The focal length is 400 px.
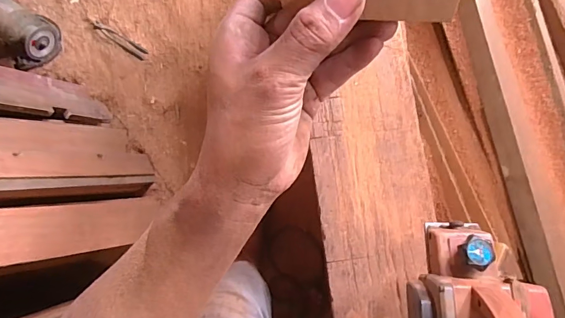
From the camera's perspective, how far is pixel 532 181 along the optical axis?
763 millimetres

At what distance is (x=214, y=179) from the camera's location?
0.230m

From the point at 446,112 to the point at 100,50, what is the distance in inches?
48.75

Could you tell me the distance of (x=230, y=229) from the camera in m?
0.254

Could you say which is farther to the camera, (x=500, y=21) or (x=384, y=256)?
(x=500, y=21)

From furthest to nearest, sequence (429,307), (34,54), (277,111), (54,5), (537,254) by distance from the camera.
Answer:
(54,5) → (34,54) → (537,254) → (429,307) → (277,111)

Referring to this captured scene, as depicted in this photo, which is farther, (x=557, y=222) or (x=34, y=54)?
(x=34, y=54)

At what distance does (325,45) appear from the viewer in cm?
20.4

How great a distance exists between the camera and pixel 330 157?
709 mm

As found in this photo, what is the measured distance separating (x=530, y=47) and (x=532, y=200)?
309mm

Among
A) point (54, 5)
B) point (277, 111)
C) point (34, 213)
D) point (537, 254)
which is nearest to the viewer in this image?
point (277, 111)

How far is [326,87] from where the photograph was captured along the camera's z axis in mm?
260

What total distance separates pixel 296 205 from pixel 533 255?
0.700 metres

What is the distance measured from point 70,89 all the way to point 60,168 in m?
0.430

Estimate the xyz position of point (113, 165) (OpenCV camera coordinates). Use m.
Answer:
(-0.511, 0.020, 1.207)

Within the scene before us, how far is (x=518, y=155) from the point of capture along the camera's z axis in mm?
767

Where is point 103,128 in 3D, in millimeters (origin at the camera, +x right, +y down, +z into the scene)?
(-622, -107, 1392)

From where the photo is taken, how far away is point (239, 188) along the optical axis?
0.231m

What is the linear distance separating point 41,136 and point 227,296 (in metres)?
0.810

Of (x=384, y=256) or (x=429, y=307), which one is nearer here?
(x=429, y=307)

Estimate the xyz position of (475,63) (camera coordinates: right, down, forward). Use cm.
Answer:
(39.5, -19.7, 82.0)

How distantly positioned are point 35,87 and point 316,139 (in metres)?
0.969

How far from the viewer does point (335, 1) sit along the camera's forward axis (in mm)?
201
